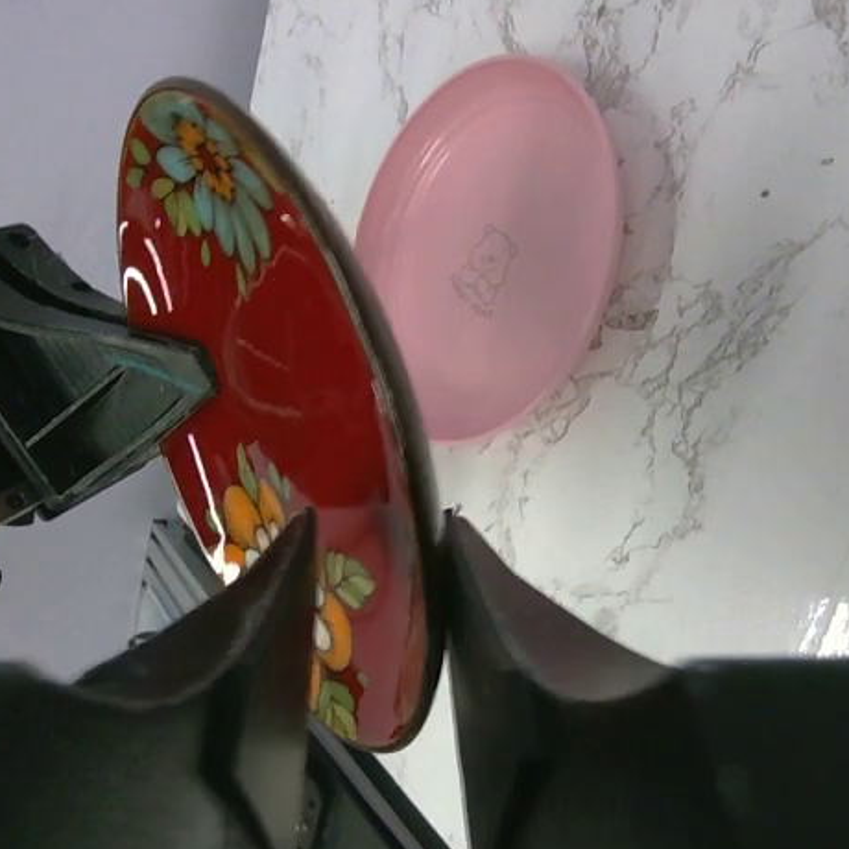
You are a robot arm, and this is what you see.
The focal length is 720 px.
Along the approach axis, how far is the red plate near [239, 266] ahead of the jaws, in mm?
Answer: 62
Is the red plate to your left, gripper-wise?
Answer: Yes.
